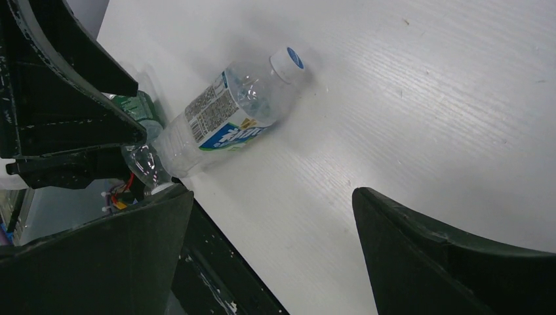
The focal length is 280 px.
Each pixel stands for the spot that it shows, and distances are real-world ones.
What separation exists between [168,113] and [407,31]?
33.0 cm

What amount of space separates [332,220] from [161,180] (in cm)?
23.0

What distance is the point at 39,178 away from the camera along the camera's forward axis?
13.55 inches

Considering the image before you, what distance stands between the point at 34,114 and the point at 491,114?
316 millimetres

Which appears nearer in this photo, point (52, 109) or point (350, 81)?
point (52, 109)

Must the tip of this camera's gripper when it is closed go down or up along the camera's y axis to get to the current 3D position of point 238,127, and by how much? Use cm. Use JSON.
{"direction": "up", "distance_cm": 4.7}

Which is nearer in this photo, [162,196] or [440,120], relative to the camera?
[162,196]

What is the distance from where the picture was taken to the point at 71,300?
63mm

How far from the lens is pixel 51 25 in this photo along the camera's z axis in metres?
0.227

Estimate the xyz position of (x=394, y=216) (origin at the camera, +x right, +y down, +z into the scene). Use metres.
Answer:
(0.042, 0.022, 0.100)

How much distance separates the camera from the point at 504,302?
0.056m

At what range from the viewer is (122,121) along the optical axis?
0.207m

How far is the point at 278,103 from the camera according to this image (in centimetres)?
29.8

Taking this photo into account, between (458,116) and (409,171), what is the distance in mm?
58

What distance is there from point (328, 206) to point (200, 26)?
293mm

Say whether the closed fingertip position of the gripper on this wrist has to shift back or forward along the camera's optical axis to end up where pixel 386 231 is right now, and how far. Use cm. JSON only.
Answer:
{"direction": "back", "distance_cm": 4.4}

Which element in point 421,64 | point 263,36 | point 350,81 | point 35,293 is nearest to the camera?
point 35,293

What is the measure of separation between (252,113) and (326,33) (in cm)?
11.1

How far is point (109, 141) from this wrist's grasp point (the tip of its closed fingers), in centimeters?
13.9

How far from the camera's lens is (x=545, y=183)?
0.195 metres

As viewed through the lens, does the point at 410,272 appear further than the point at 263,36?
No

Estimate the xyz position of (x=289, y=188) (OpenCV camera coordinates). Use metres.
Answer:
(0.015, 0.034, 0.307)

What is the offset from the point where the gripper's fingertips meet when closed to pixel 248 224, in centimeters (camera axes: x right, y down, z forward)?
(-3.1, 6.4, 18.9)

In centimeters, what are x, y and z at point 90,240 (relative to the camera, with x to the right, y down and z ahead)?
(-4.9, 2.2, 7.4)

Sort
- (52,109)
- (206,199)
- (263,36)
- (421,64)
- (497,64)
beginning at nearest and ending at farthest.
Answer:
1. (52,109)
2. (497,64)
3. (421,64)
4. (263,36)
5. (206,199)

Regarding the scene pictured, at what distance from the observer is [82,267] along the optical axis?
66 mm

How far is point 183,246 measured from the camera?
1.301 ft
